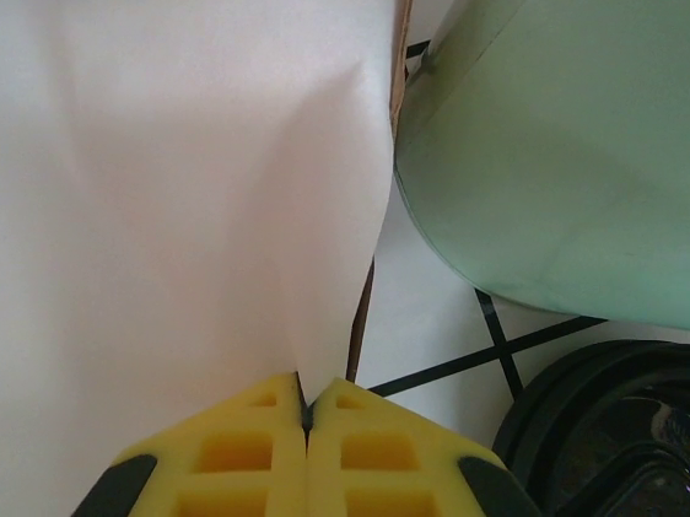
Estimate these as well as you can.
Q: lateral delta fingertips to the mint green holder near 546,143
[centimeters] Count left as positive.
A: -3.3
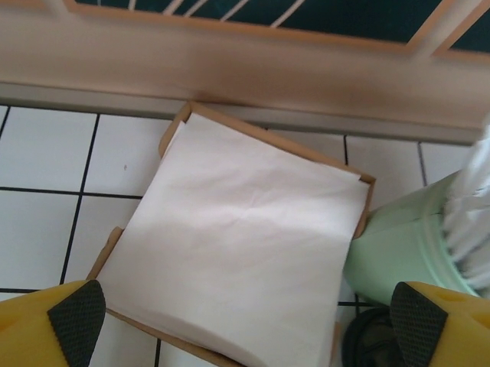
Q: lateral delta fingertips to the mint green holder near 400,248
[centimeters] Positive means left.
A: -11.4
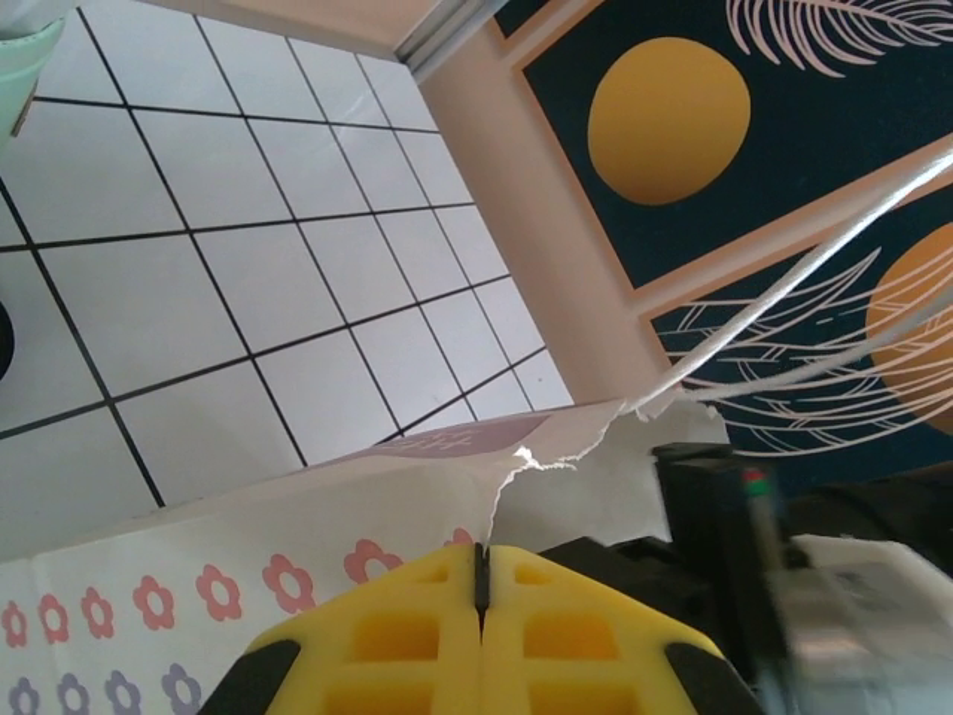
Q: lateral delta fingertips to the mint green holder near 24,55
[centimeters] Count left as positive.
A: +17.0
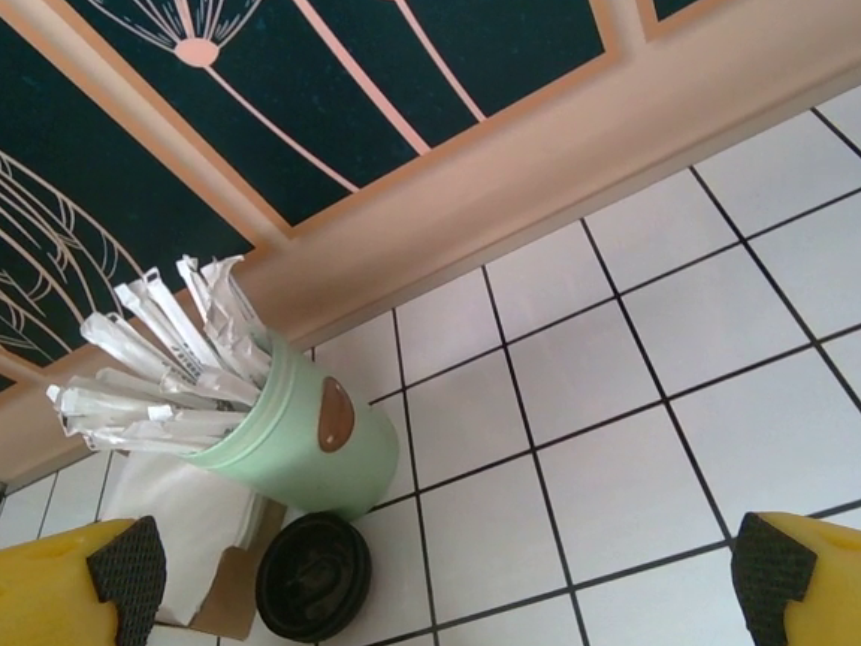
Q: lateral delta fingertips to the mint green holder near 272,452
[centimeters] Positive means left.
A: +11.0
